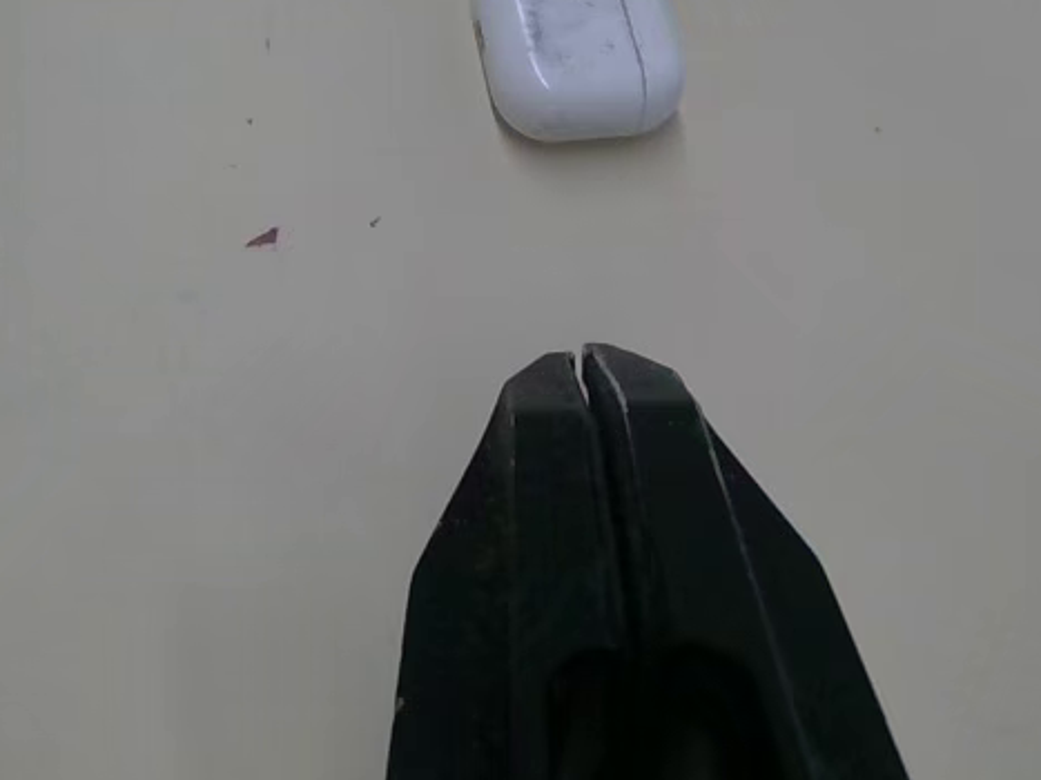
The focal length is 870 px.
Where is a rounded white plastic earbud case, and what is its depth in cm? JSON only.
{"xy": [576, 25], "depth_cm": 18.5}
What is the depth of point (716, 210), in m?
0.20
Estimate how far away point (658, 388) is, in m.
0.08
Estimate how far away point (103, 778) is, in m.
0.14
